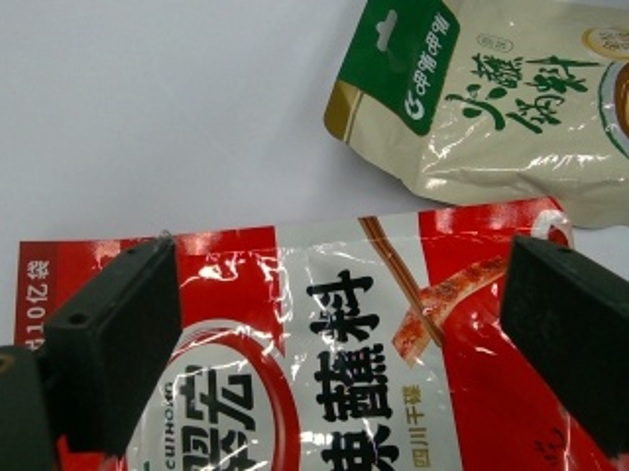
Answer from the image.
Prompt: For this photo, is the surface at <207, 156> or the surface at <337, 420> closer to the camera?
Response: The surface at <337, 420>.

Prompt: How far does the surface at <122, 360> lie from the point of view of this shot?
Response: 7 cm.

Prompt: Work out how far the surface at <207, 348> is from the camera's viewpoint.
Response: 16 cm.

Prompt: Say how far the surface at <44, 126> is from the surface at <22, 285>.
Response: 10 cm.

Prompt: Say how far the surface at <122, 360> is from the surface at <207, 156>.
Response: 15 cm.

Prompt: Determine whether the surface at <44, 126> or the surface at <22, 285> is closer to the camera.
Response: The surface at <22, 285>.

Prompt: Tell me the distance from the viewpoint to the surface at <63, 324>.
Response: 6 cm.

